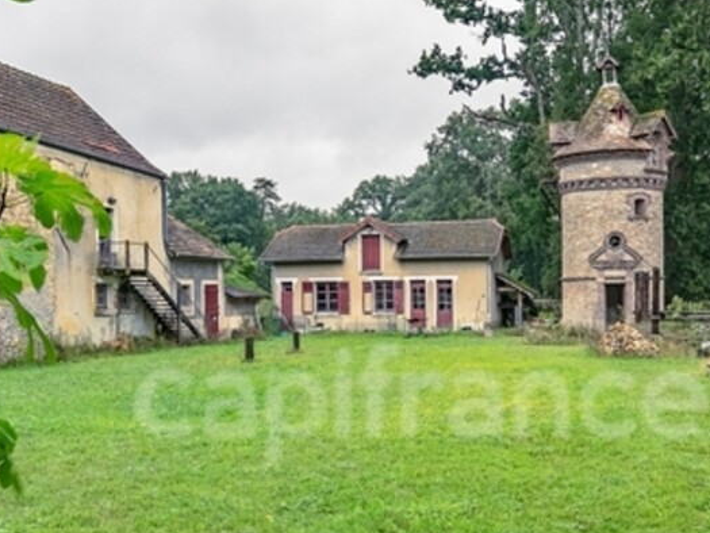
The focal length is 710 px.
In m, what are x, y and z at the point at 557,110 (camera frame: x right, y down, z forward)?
(7.57, -5.64, 25.82)

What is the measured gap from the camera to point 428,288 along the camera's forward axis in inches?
1091

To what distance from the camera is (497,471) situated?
6.28m

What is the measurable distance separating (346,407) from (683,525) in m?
5.49

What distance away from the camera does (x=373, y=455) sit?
6953 mm

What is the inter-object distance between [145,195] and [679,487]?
1807 centimetres

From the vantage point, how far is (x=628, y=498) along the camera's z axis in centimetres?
539

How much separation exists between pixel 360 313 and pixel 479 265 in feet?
16.9

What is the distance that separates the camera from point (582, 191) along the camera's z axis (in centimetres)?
2285

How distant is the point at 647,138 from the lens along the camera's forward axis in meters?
22.2

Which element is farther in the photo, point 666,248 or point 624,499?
point 666,248

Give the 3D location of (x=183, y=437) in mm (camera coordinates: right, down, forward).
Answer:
(-1839, 1913, 7936)

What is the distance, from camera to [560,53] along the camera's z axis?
26.5m

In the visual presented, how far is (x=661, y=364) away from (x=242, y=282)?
22753 millimetres

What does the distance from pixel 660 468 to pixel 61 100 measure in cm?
1903

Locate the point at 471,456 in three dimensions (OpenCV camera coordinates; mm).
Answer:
(1182, 1892, 6816)

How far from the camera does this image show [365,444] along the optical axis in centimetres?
741

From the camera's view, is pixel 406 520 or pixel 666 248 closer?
pixel 406 520

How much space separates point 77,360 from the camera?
645 inches

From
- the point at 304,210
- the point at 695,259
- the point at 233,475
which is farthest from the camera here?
the point at 304,210

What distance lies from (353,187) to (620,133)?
42.4m

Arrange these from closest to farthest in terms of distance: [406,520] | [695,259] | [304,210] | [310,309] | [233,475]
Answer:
1. [406,520]
2. [233,475]
3. [695,259]
4. [310,309]
5. [304,210]

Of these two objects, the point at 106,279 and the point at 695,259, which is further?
the point at 695,259
